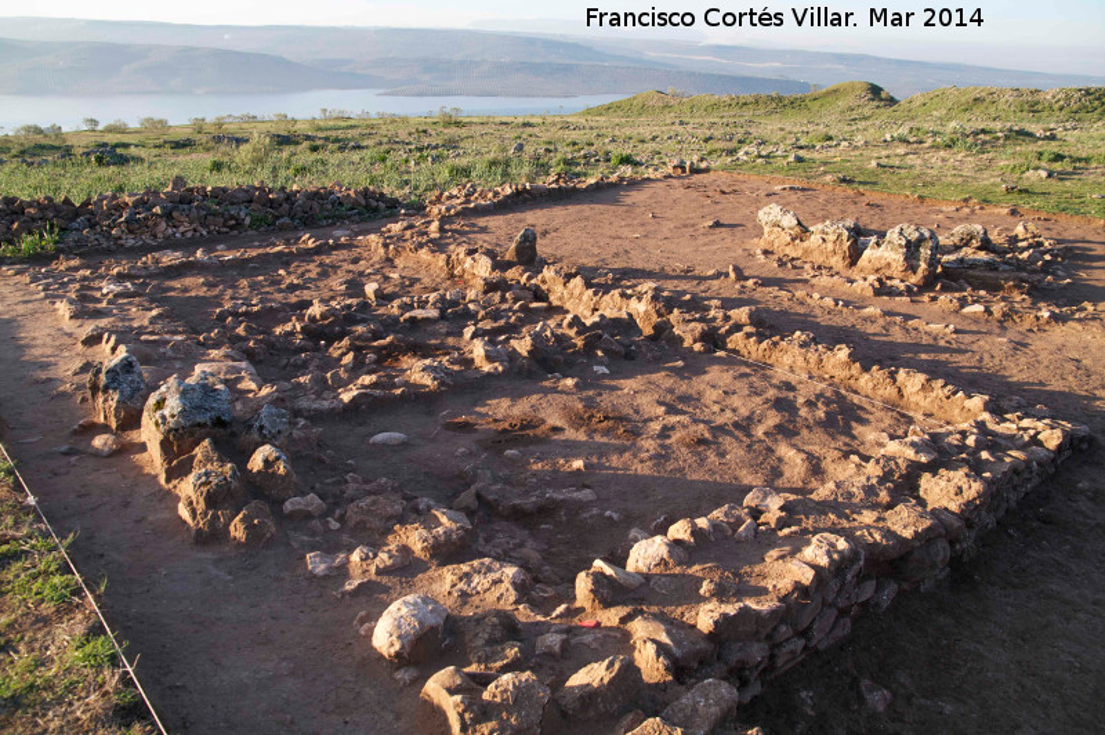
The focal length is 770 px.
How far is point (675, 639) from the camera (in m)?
3.210
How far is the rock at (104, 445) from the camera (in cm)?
541.2
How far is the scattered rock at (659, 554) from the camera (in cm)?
389.3
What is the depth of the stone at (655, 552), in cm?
389.3
